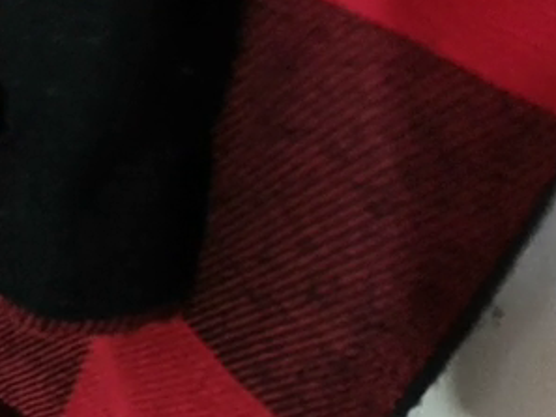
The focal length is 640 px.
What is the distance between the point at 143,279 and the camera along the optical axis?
63 mm

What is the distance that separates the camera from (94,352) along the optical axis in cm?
7.9

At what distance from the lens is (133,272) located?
2.45 inches

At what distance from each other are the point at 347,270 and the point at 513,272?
0.018m

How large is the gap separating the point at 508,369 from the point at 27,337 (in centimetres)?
6.4

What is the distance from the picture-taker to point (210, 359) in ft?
0.226

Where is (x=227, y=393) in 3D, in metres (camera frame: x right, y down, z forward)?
(-0.005, 0.021, 0.069)

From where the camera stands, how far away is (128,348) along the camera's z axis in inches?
2.97

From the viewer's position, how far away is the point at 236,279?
6.4 cm

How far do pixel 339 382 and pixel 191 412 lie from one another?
0.067 ft

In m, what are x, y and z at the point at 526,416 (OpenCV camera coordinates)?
(0.029, 0.023, 0.066)

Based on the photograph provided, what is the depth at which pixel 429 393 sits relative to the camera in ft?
0.233

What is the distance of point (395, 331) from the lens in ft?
0.195

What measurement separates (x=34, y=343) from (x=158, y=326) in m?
0.024

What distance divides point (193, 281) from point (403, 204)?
2.4 cm

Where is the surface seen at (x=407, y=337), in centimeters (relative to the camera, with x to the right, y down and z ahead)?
(1.2, 1.2, 5.9)

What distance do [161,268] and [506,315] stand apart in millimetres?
36

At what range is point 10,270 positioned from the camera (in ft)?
0.203
